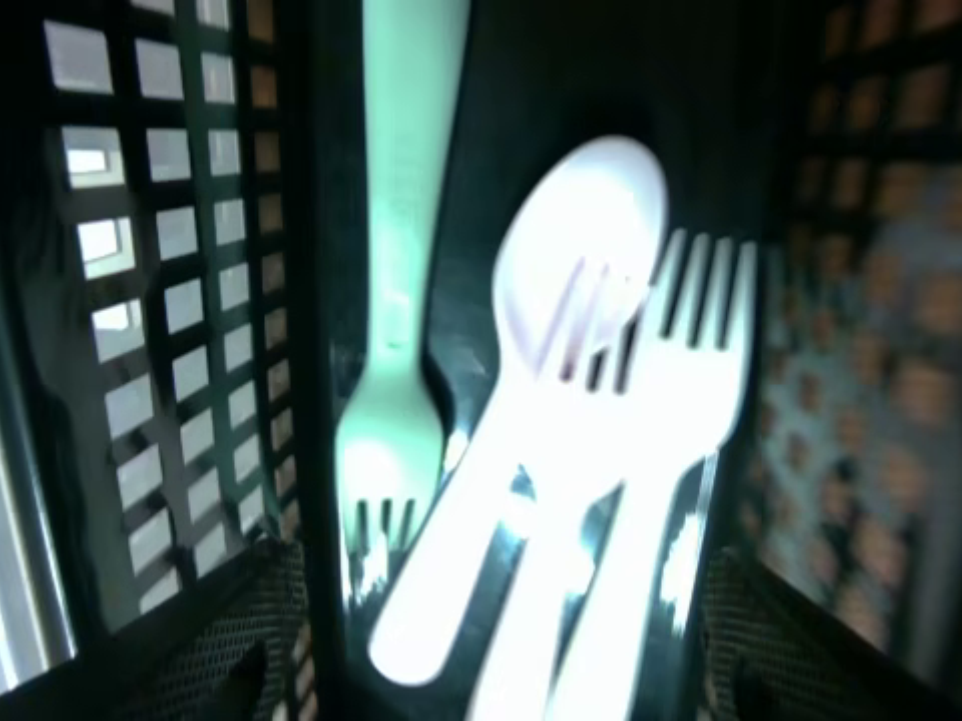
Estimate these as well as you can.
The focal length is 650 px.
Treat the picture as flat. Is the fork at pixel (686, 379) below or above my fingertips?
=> above
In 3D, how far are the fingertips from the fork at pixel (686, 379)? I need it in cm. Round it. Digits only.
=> 8
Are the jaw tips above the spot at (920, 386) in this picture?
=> no
